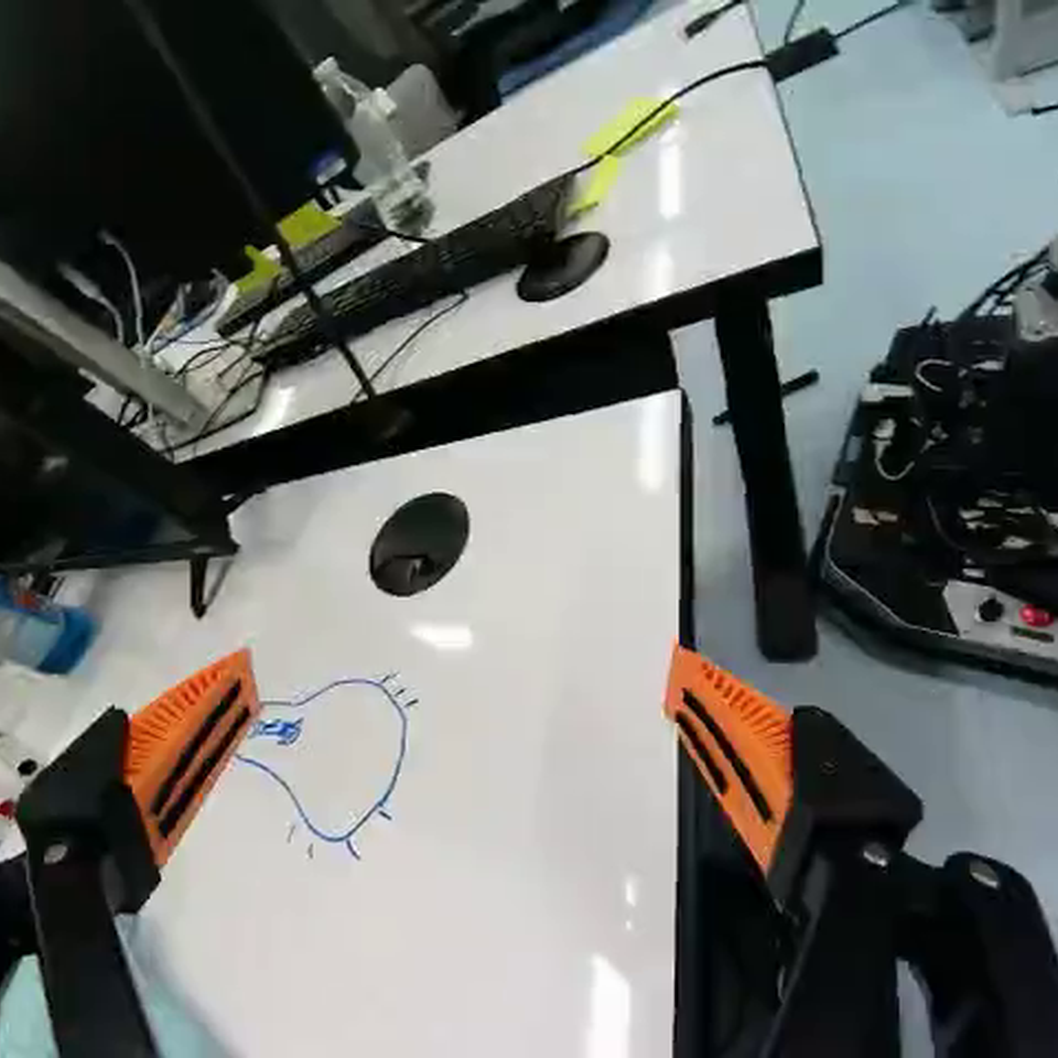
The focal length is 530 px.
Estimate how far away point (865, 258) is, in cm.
128.8
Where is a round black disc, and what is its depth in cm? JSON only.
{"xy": [417, 545], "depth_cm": 38.7}
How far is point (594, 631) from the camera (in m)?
0.278
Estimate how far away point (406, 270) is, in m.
0.597
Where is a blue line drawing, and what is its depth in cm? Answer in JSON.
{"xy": [395, 761], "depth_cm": 30.7}
